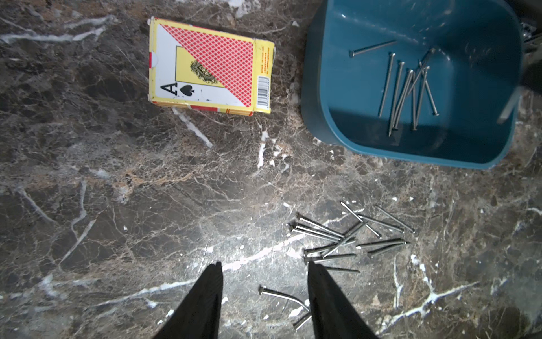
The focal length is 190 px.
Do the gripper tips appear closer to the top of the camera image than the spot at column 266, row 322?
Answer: yes
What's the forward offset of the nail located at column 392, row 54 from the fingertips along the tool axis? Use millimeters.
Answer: 207
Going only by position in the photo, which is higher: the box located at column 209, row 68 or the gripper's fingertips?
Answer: the box located at column 209, row 68
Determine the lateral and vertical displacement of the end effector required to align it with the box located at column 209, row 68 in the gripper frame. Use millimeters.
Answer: left 51 and up 83
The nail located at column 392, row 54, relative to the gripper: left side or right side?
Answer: right
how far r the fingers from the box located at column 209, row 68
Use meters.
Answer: 0.162
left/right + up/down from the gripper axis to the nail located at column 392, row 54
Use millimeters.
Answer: right 158 and up 96
